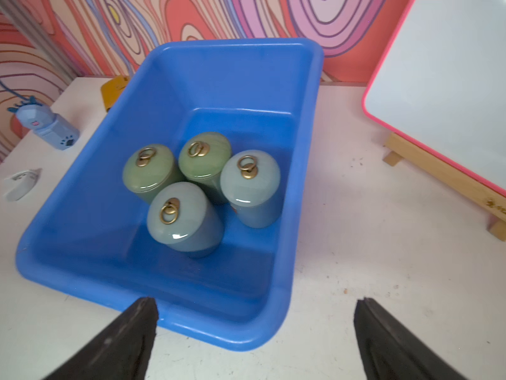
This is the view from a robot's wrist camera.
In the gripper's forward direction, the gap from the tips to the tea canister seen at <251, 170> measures 18.8 centimeters.
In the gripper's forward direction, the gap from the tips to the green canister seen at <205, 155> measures 22.4 centimeters.
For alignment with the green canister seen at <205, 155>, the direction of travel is left.
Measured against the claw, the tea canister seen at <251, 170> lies left.
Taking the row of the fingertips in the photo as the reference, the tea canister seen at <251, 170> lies above it.
